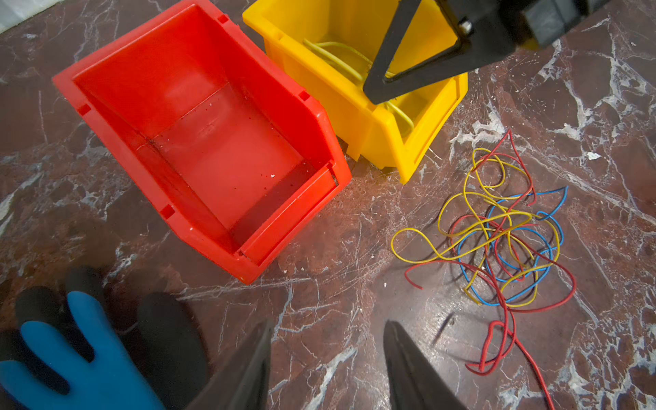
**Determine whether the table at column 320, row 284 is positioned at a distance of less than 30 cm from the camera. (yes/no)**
Yes

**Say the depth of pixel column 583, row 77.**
I'd say 29.3 cm.

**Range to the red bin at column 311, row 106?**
16.2 cm, roughly.

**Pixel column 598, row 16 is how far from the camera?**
32.5 cm from the camera.

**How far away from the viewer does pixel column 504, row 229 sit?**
Maybe 23.3 cm.

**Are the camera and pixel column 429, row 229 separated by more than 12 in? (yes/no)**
No

